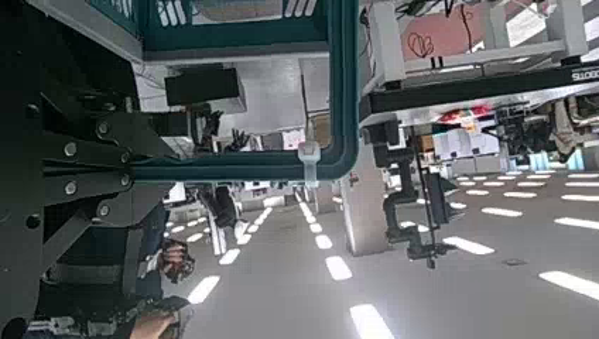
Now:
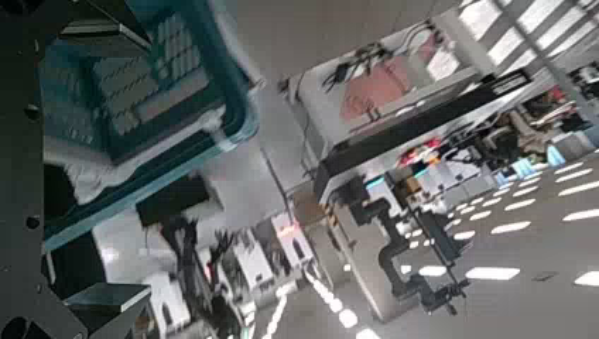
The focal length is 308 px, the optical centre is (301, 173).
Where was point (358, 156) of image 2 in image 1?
[406, 100]
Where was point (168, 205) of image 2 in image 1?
[197, 90]
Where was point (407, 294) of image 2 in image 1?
[398, 239]
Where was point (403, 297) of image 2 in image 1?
[394, 240]
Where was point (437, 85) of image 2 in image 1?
[511, 51]
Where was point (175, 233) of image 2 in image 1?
[196, 120]
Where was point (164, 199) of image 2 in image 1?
[194, 83]
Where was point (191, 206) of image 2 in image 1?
[218, 99]
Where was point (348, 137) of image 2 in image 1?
[402, 78]
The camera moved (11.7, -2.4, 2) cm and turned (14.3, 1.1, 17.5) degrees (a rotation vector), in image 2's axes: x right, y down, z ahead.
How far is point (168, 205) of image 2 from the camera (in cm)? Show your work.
In image 1: (197, 90)
Lens distortion: small
Without the rotation = (197, 90) rotated by (-14.3, -1.1, -17.5) degrees = (184, 202)
Disparity in x = 184 - 168 = 16 px
Pixels from centre = 184 - 301 = -117 px
Depth = (focal length * move right - pixels from centre * move ahead) / disparity = (308 * 11.7 - (-117) * 2) / 16 = (3603.6 - (-234)) / 16 = 3837.6 / 16 = 239.8 cm
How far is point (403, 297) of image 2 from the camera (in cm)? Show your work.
In image 1: (394, 240)
Lens distortion: small
Without the rotation = (394, 240) rotated by (-14.3, -1.1, -17.5) degrees = (424, 291)
Disparity in x = 424 - 403 = 21 px
Pixels from centre = 424 - 301 = 123 px
Depth = (focal length * move right - pixels from centre * move ahead) / disparity = (308 * 11.7 - 123 * 2) / 21 = (3603.6 - 246) / 21 = 3357.6 / 21 = 159.9 cm
